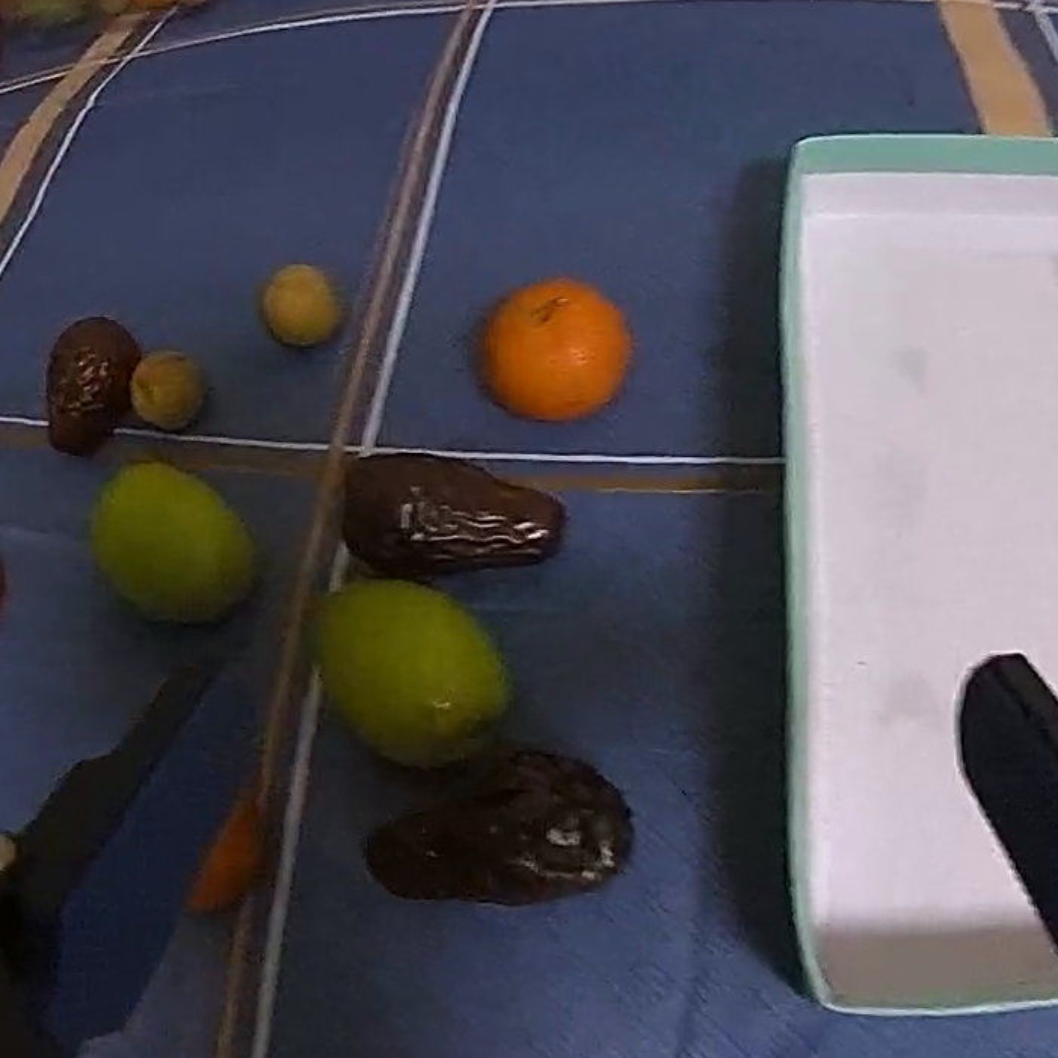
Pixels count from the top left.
Q1. Please state how far the larger green fruit near (415, 681) has to travel left/right, up/down and forward/back, in directions relative to the camera, to get to the orange near (557, 341). In inches, please.
A1. right 1.1 inches, then up 2.9 inches, then forward 1.9 inches

Q2. In the image, does the orange near (557, 341) appear up or down from the wrinkled dark date-like fruit near (541, 824)?
A2. up

Q3. I need to know whether the orange near (557, 341) is narrow enough for fingers that open to 3 inches. Is it?
A3. yep

